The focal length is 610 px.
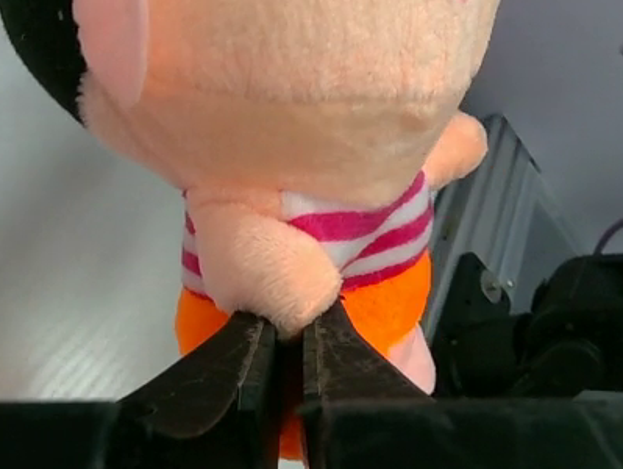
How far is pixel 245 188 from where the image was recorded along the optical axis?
11.8 cm

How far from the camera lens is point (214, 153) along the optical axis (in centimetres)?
11.0

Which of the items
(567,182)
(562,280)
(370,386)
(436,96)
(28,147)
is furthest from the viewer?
(567,182)

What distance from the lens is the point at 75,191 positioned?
29.7 cm

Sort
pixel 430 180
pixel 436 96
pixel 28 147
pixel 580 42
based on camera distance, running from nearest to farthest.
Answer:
pixel 436 96
pixel 430 180
pixel 28 147
pixel 580 42

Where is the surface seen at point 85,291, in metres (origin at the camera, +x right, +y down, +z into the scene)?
(-0.106, 0.027, 0.286)

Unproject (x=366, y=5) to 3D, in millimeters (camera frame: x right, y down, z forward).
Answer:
(9, -36, 96)

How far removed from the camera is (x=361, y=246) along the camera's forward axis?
135mm

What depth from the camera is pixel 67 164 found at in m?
0.297

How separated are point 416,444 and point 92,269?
281 millimetres

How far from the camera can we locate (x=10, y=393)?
252mm

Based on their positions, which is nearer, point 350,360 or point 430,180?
point 350,360

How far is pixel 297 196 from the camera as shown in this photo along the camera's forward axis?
0.120 meters

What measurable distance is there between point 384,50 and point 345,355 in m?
0.050

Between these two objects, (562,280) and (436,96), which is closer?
(436,96)

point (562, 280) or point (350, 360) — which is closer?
point (350, 360)

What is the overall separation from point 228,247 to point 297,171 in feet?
0.065

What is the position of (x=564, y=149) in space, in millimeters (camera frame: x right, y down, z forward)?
(272, -92, 650)

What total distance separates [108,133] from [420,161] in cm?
6.3

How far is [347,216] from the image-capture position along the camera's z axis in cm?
12.7

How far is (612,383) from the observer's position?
363mm

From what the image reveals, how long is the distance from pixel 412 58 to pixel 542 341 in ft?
1.047

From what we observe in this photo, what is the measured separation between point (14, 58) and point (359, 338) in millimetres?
263
